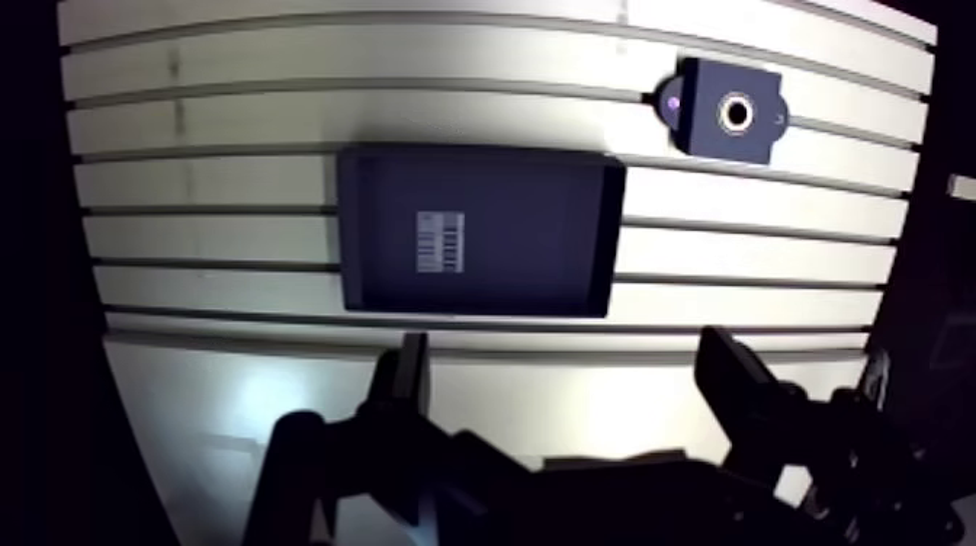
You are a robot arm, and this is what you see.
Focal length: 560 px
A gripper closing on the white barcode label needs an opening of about four centimetres.
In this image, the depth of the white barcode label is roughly forty-three centimetres.
